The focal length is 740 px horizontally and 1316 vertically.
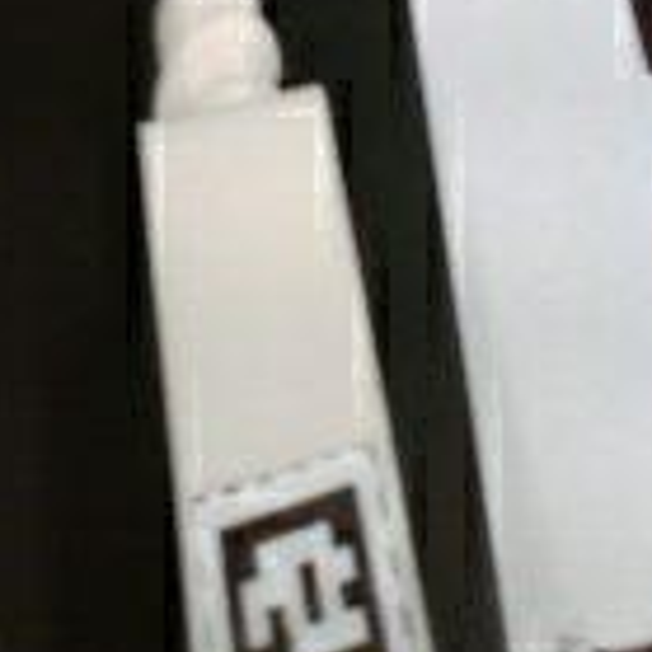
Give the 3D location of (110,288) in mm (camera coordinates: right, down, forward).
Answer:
(-43, -4, 145)

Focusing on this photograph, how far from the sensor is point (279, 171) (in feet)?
0.387

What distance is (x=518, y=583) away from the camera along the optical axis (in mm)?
134

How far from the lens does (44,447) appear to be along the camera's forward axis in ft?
0.436

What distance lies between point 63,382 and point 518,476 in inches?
3.38

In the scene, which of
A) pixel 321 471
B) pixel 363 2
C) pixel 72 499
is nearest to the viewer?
pixel 321 471

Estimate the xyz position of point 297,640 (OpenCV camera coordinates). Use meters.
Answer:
(-0.004, 0.023, 0.095)

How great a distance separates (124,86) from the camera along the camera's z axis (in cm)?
16.1

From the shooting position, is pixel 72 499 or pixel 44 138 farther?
pixel 44 138

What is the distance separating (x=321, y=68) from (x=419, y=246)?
0.111ft

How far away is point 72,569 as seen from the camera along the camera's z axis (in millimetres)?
126

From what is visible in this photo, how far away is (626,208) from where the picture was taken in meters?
0.163

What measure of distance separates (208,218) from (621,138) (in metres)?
0.102

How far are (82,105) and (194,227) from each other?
5.8 cm

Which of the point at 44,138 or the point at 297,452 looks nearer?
the point at 297,452

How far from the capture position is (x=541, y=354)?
0.491 ft

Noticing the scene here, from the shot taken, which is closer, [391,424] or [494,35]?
[391,424]

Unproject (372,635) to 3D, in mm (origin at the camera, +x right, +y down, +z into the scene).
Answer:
(6, 22, 96)

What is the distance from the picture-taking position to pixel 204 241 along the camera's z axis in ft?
0.370

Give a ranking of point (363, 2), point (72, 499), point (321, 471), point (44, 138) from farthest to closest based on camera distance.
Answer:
point (363, 2) → point (44, 138) → point (72, 499) → point (321, 471)

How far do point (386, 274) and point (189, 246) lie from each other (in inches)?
2.04

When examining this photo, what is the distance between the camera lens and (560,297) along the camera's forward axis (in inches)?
6.07

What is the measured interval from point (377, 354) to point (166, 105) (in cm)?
4.9
